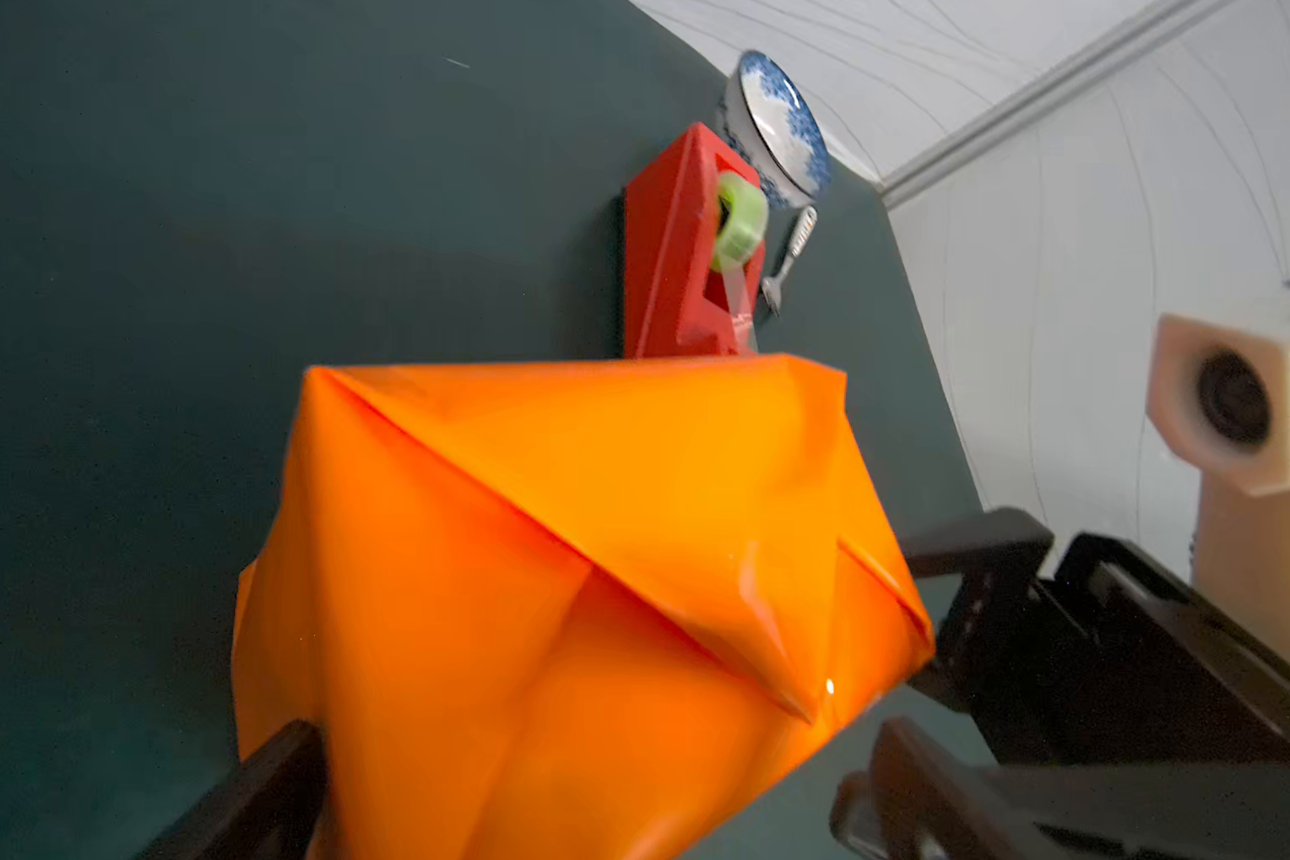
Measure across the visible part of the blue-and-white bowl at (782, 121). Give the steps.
Actual size: about 11.8 cm
Edges: (731, 75), (818, 194)
Size in pixels = sqrt((818 - 731)^2 + (194 - 75)^2) = 147 px
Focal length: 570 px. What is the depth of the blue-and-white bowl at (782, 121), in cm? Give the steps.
Distance = focal length * actual size / size in pixels = 570 * 11.8 / 147 = 45.8 cm
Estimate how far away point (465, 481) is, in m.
0.088
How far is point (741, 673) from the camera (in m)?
0.093
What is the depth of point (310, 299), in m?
0.221
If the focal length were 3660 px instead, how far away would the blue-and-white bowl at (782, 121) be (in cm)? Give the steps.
Distance = focal length * actual size / size in pixels = 3660 * 11.8 / 147 = 293.8 cm
